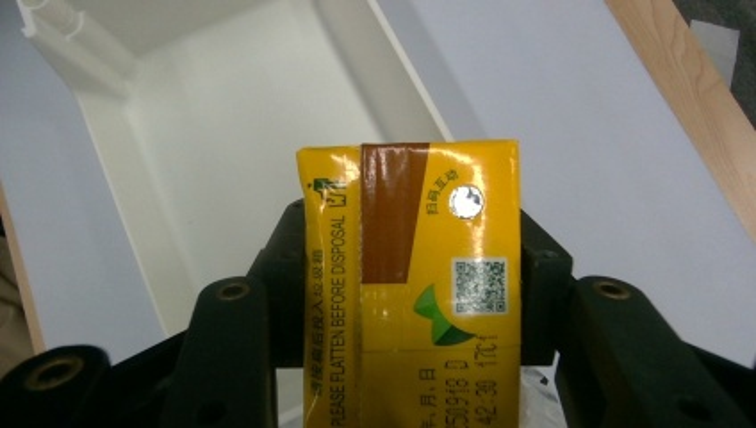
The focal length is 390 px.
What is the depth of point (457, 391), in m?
0.075
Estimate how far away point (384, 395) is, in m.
0.075
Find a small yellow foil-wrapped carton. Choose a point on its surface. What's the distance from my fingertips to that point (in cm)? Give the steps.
Where the fingertips would meet: at (407, 236), depth ≈ 11.2 cm
Small yellow foil-wrapped carton: at (412, 204), depth ≈ 7.5 cm
Forward = object depth - fingertip depth = 7.5 - 11.2 = -3.7 cm
Right of the fingertips ≈ -0.2 cm
Down from the fingertips ≈ -0.8 cm
Total distance = √(forward² + right² + down²) = √((-3.7)² + (-0.2)² + (-0.8)²) = 3.8 cm
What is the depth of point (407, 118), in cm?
25.7
